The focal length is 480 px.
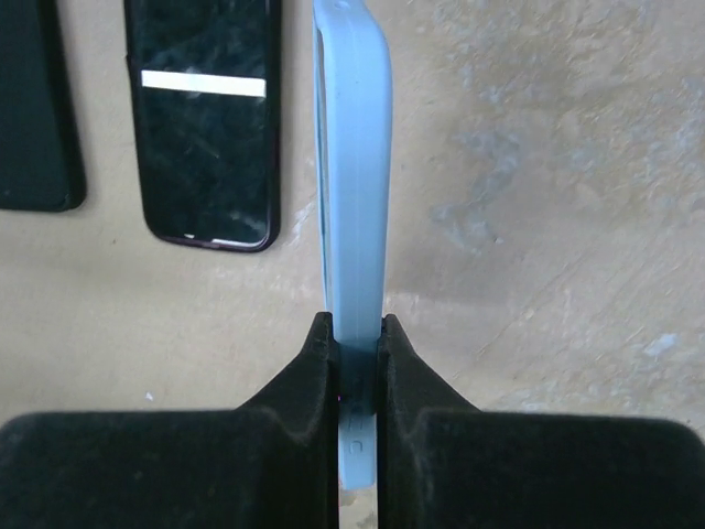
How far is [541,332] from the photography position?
23.8 centimetres

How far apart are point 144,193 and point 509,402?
0.734 feet

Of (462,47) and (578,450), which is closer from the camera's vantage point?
(578,450)

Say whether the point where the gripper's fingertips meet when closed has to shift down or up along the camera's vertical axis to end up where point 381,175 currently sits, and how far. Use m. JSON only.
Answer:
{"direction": "up", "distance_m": 0.034}

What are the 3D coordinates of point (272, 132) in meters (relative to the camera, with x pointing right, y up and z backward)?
(-0.038, 0.063, -0.230)

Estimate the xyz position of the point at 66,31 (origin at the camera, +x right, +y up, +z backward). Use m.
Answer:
(-0.146, 0.119, -0.247)

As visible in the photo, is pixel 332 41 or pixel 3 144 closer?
pixel 332 41

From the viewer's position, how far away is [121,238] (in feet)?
0.913

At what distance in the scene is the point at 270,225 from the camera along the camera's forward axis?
0.243 m

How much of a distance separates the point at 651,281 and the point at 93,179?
0.969ft

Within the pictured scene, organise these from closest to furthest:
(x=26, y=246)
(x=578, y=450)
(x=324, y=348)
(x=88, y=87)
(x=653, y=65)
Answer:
(x=578, y=450) → (x=324, y=348) → (x=653, y=65) → (x=88, y=87) → (x=26, y=246)

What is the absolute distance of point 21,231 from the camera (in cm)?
29.3

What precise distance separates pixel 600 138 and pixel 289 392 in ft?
0.617

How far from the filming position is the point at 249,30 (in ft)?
0.713

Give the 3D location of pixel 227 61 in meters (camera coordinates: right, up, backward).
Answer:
(-0.058, 0.094, -0.223)

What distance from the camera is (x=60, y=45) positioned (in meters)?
0.248

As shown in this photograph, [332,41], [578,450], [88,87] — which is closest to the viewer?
[578,450]

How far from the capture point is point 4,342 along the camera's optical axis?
32.5 cm

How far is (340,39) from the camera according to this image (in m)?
0.080

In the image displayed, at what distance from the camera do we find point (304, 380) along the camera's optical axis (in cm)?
9.1

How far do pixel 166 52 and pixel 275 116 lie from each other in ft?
0.195

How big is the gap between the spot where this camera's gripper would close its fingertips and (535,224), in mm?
118

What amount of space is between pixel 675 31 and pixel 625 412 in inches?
7.04

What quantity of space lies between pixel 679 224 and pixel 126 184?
0.914ft

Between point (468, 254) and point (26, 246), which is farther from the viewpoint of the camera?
point (26, 246)

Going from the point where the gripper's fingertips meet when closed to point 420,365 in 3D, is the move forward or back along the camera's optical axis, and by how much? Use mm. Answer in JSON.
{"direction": "back", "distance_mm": 50}

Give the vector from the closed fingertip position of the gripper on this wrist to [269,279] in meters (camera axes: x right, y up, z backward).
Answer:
(-0.048, 0.009, -0.115)
